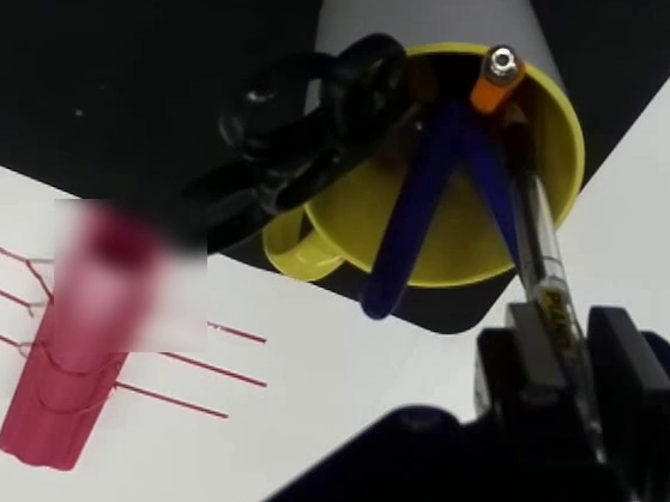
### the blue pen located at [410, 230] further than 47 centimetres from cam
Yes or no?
No.

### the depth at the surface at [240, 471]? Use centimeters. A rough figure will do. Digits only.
48

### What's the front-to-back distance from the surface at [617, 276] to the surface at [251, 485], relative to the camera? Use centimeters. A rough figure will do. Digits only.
12

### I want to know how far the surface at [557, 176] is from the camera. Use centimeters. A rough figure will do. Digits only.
24

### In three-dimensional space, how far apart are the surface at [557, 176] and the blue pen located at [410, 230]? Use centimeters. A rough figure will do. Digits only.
5

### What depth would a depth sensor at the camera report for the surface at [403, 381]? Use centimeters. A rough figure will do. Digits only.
42

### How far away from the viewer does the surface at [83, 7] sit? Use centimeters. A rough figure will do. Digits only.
31

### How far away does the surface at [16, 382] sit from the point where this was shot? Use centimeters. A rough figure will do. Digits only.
45

